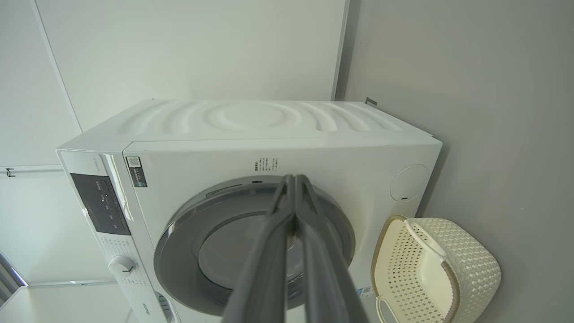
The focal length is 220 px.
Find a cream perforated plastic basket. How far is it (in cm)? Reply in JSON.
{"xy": [431, 292], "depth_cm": 57.3}
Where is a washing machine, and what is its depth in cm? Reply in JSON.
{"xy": [176, 168], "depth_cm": 41.8}
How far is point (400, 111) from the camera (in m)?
0.757
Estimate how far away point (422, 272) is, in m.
0.587
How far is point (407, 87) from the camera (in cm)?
72.7
